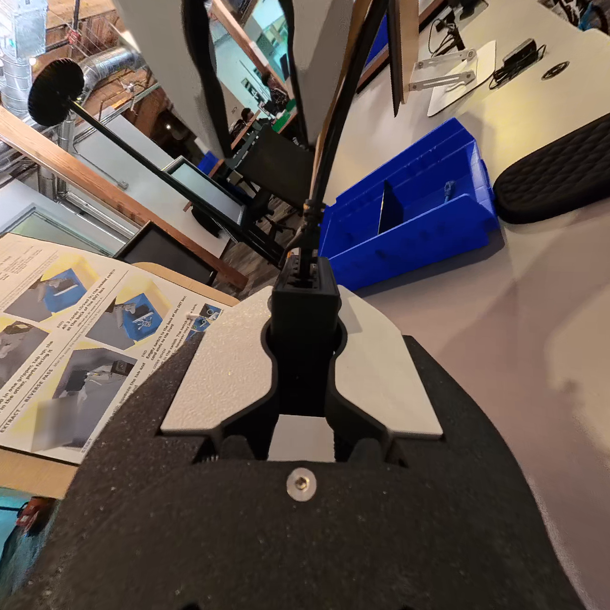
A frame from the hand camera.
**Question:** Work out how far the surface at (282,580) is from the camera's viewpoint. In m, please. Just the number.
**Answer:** 0.038

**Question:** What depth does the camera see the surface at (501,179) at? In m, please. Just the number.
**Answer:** 0.379

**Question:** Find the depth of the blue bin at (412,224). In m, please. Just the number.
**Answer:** 0.346

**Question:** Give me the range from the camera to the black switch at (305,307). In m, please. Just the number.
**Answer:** 0.088

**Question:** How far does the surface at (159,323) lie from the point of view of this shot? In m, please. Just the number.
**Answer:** 0.426

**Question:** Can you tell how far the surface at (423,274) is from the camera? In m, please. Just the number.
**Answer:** 0.410

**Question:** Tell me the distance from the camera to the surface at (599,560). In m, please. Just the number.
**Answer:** 0.171

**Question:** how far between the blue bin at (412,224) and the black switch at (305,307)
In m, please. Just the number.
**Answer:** 0.316

